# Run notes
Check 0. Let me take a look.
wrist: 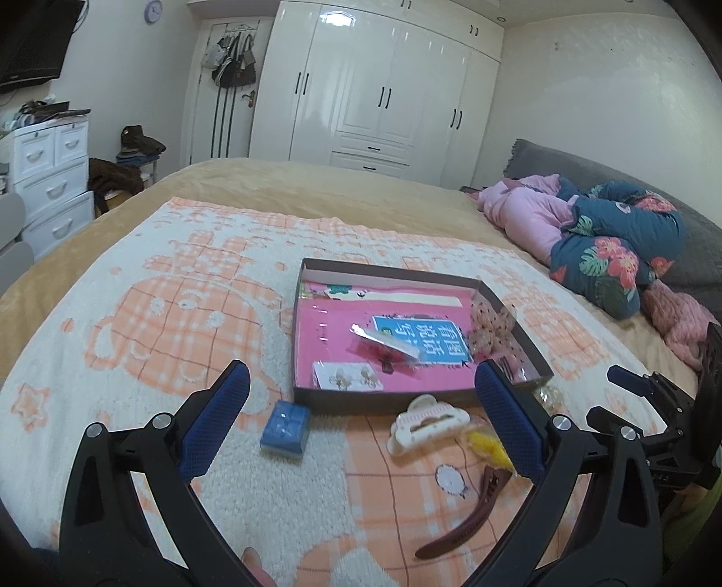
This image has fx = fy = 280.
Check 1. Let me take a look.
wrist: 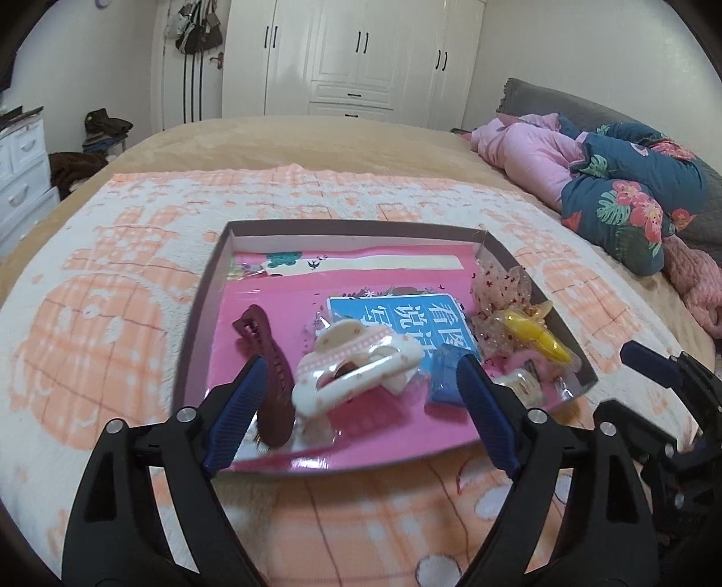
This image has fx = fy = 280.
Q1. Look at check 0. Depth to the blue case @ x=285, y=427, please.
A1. The distance between the lens and the blue case @ x=285, y=427 is 0.18 m.

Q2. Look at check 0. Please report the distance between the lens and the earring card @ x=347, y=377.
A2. Along the camera's viewing axis, the earring card @ x=347, y=377 is 0.25 m out.

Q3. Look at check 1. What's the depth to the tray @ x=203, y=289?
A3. The distance between the lens and the tray @ x=203, y=289 is 0.19 m.

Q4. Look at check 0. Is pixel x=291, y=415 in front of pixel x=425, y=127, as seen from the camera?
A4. yes

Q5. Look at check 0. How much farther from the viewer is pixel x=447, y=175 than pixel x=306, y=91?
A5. From the viewpoint, pixel x=447, y=175 is farther than pixel x=306, y=91 by approximately 0.67 m.

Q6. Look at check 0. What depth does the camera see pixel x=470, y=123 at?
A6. Measured from the camera, pixel x=470, y=123 is 2.46 m away.

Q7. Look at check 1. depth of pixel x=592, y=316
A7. The camera sees pixel x=592, y=316 at a depth of 0.28 m.

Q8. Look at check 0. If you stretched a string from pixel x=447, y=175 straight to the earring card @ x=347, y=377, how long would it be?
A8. Measured in 3D, the distance from pixel x=447, y=175 to the earring card @ x=347, y=377 is 2.97 m.

